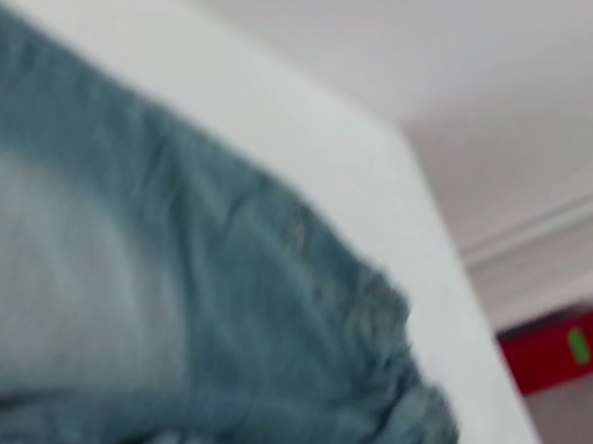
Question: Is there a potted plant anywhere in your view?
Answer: No, there is no potted plant in view.

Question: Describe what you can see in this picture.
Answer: A blurry view shows a faded blue, denim-like piece of clothing lying on a white surface, with part of a red object with a green patch at the right edge.

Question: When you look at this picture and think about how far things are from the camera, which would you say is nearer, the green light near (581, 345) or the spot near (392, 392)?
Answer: the spot near (392, 392)

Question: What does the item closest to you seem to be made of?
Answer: Blue denim-like fabric.

